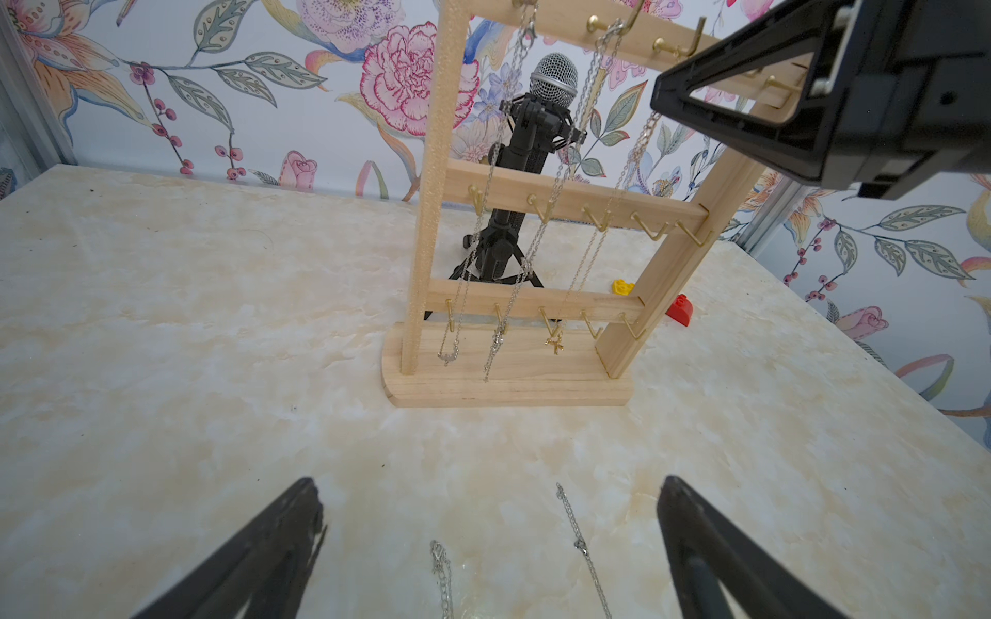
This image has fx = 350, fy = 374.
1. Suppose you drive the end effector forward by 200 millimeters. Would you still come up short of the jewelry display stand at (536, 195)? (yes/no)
no
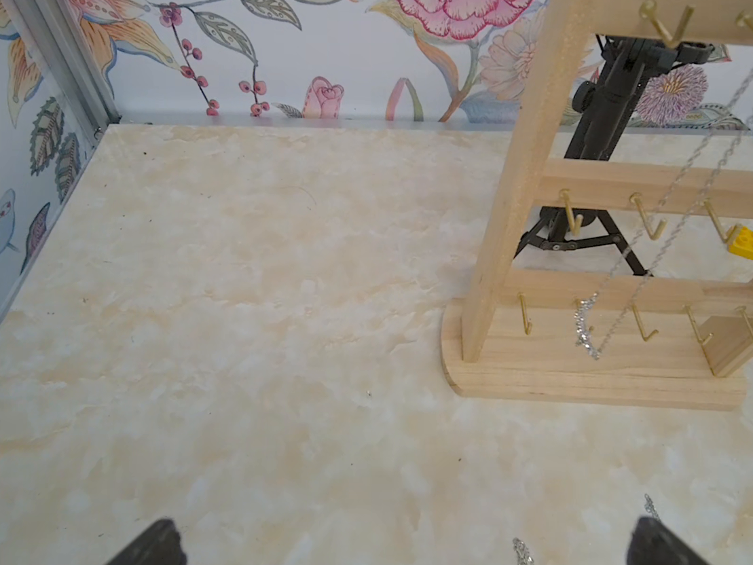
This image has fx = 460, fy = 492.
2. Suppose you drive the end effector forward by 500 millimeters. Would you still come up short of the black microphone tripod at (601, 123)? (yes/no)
no
